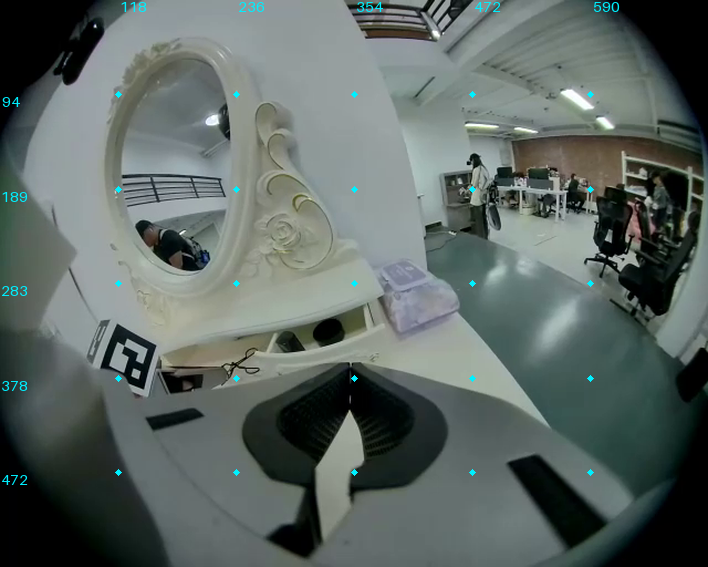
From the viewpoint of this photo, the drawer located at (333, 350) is 17.4 cm away.
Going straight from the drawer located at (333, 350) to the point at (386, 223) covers 27.3 cm.
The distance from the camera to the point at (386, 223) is 33.8 cm.
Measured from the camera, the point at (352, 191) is 30.4 cm away.
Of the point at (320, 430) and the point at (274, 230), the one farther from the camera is the point at (274, 230).
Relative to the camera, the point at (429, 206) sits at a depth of 297.9 cm.
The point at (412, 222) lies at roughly 34.5 cm from the camera.
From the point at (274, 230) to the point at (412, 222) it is 27.9 cm.
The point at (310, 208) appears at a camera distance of 27.2 cm.
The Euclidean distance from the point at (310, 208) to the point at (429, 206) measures 341.3 cm.
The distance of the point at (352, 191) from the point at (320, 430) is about 34.7 cm.
